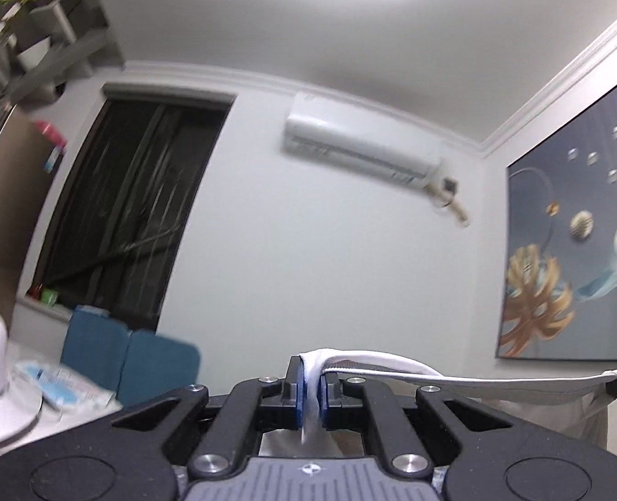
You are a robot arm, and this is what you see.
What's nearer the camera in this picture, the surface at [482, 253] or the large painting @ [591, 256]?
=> the large painting @ [591, 256]
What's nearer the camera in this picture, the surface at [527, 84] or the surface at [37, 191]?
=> the surface at [527, 84]
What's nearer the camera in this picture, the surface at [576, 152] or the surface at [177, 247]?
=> the surface at [576, 152]
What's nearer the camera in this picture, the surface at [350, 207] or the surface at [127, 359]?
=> the surface at [127, 359]
